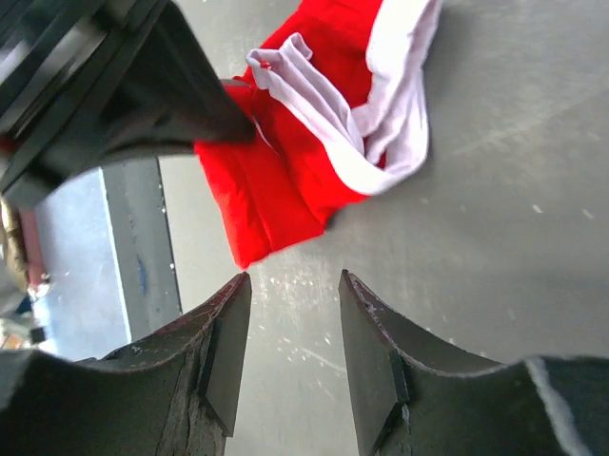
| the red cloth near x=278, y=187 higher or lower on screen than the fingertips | higher |
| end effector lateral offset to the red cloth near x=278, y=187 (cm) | left 1 |
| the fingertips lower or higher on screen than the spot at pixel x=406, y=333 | higher |
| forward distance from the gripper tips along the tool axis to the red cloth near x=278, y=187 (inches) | 3 |
